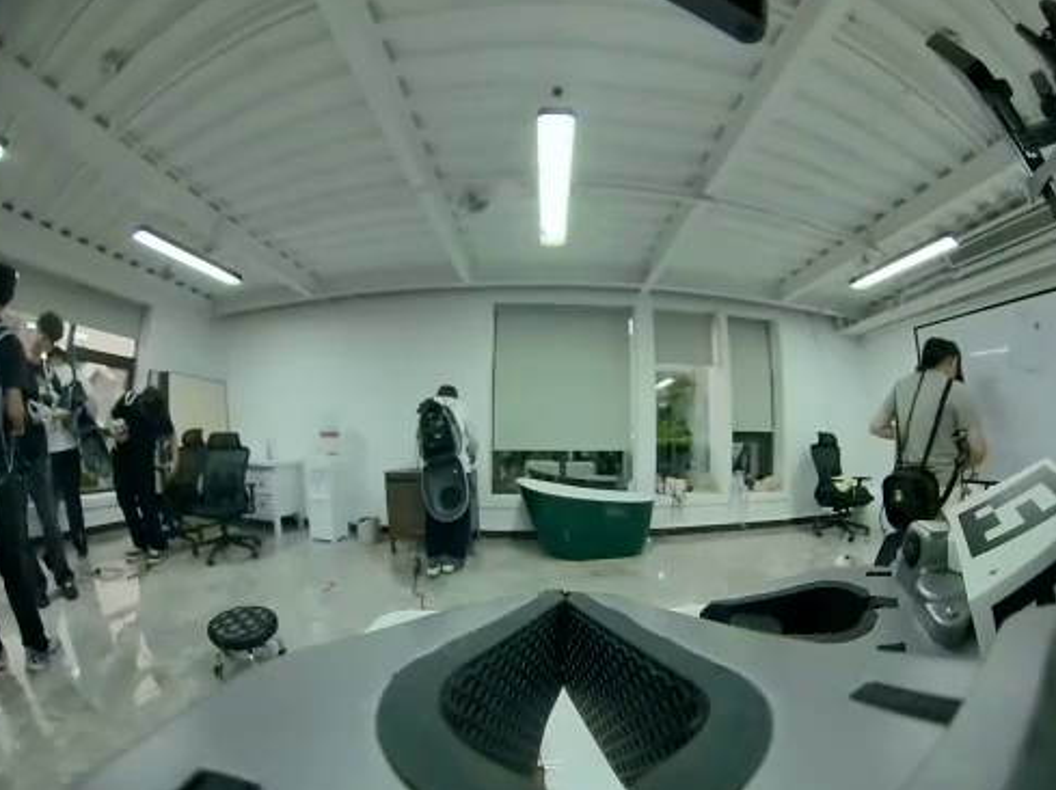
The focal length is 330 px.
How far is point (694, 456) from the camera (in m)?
3.708
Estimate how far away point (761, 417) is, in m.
3.737
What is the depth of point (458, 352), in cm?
347.2
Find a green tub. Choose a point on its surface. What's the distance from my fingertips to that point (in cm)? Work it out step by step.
Where the fingertips would meet: pixel (581, 586), depth ≈ 11.0 cm
Green tub: pixel (607, 514), depth ≈ 278.4 cm
Forward = object depth - fingertip depth = 278.4 - 11.0 = 267.4 cm
Right of the fingertips ≈ 41.8 cm
Down from the fingertips ≈ 63.6 cm
Total distance = √(forward² + right² + down²) = √(267.4² + 41.8² + 63.6²) = 278.0 cm
